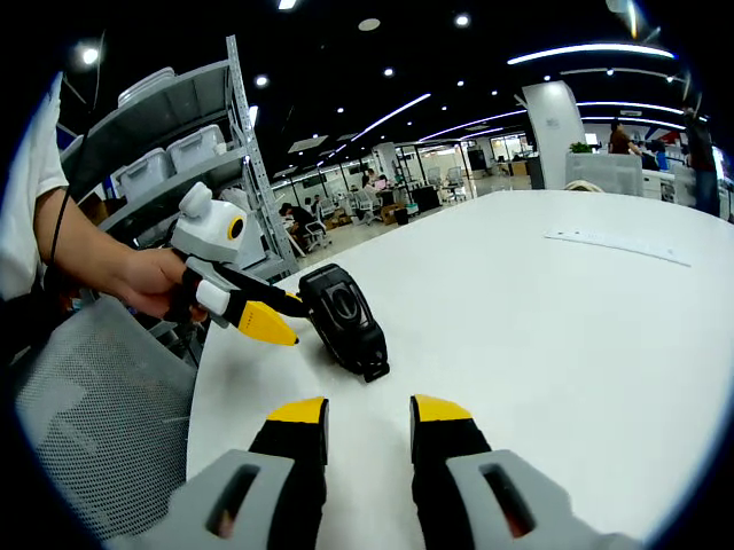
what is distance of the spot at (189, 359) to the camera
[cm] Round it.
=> 100
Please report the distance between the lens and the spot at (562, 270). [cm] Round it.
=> 24
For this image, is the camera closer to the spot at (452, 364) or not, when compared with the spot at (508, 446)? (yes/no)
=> No.
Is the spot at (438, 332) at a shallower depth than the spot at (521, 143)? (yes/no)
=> Yes.
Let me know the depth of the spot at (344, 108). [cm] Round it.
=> 379
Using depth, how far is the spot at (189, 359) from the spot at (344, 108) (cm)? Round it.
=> 475
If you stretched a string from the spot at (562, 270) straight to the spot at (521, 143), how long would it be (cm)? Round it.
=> 646
